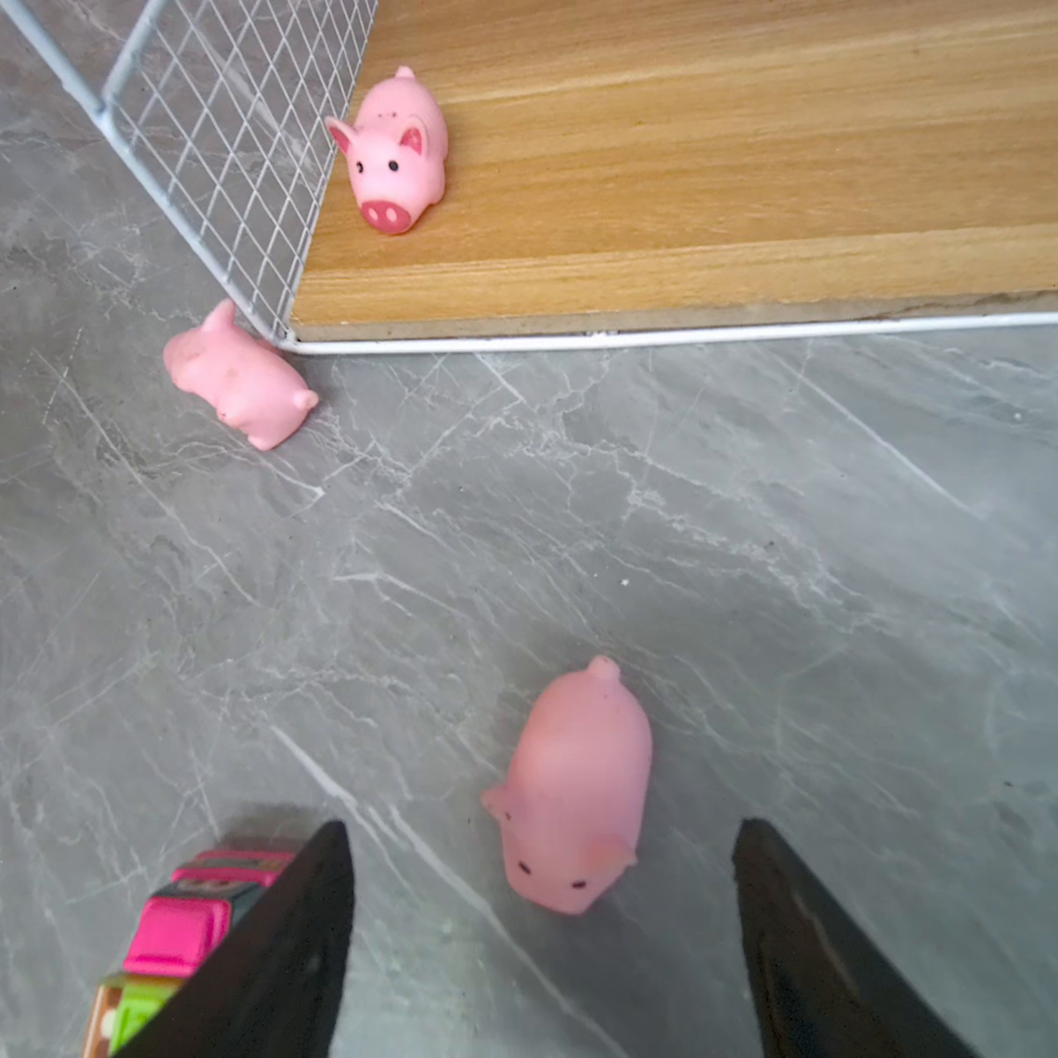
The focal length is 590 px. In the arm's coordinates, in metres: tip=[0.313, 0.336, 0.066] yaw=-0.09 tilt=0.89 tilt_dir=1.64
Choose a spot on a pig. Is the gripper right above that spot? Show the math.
Pig: at (569, 796)
Spot straight below the gripper: (562, 837)
Offset right in the picture ≈ 0.002 m
Offset up in the picture ≈ 0.007 m
Picture right, in the arm's axes = (cos(yaw), sin(yaw)) = (cos(-0.09), sin(-0.09)) = (0.996, -0.090)
Picture up, in the arm's axes = (-sin(yaw), cos(yaw)) = (0.090, 0.996)
Move = offset right × picture right + offset up × picture up = 0.002 × (0.996, -0.090) + 0.007 × (0.090, 0.996) = (0.003, 0.007) m
Goal = tip + move = (0.313, 0.336) + (0.003, 0.007) = (0.316, 0.343) m
Distance to move = √(0.003² + 0.007²) = 0.008 m
Lined up (within 0.02 m)? 0.008 < 0.02, so yes
